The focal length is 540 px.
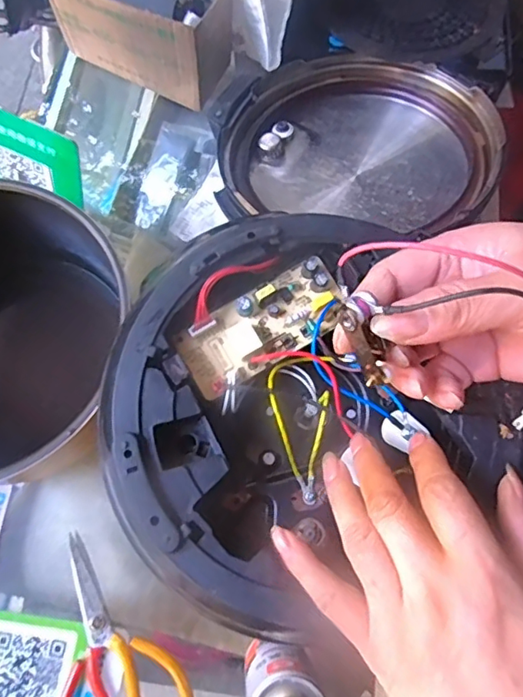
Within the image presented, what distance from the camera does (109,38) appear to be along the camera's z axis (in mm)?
573

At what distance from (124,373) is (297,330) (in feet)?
0.365

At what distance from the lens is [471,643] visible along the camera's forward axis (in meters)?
0.233

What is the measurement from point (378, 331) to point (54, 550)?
406 mm

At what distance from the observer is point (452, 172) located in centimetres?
52.5

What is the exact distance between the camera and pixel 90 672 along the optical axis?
463 mm

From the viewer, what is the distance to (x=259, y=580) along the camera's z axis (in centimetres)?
29.4

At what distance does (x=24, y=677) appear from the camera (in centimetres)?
46.1

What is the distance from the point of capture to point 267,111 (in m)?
0.584

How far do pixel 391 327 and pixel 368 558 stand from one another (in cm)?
11.6

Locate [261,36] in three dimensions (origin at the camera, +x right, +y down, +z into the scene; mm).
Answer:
(0, -329, 559)

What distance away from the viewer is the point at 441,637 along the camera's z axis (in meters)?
0.238

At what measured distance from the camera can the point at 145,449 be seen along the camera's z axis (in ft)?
1.007

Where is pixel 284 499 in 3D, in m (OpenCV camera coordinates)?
(0.015, 0.096, 0.353)

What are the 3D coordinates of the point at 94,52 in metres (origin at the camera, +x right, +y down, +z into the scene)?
(-0.190, -0.339, 0.612)

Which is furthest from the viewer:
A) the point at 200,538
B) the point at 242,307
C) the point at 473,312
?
the point at 242,307

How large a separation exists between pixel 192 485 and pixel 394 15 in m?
0.552

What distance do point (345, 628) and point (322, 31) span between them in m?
0.586

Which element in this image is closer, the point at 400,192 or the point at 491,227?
the point at 491,227

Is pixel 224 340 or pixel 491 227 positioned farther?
pixel 224 340

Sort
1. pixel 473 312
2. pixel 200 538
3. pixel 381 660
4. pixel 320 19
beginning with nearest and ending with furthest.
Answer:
pixel 473 312 < pixel 381 660 < pixel 200 538 < pixel 320 19

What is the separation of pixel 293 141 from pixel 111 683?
1.751 feet

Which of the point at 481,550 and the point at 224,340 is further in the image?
the point at 224,340
